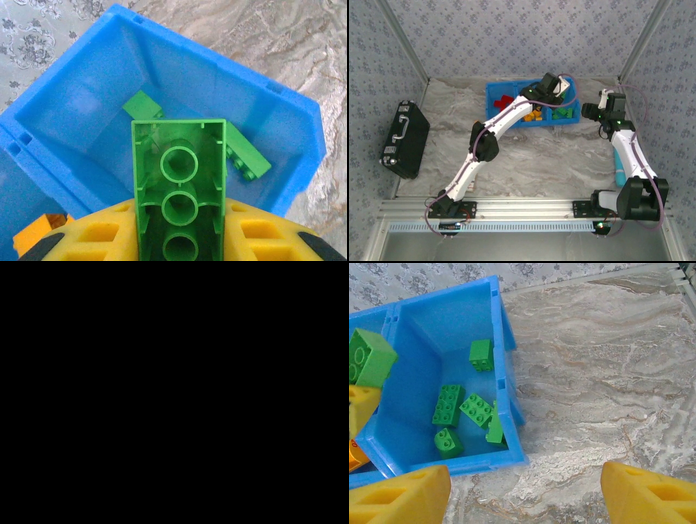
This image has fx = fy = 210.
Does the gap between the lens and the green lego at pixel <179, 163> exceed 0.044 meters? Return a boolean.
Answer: True
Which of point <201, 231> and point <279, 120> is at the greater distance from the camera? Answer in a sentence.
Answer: For point <201, 231> versus point <279, 120>, the deeper object is point <279, 120>.
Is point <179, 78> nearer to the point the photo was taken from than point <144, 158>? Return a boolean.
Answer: False
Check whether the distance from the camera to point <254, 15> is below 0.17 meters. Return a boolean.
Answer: False
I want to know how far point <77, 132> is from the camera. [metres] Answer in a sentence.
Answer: In this image, the depth of point <77, 132> is roughly 0.233 meters.
